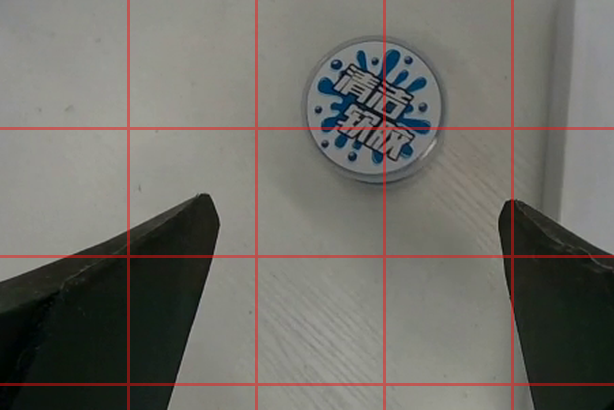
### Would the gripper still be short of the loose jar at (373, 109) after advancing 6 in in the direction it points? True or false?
False

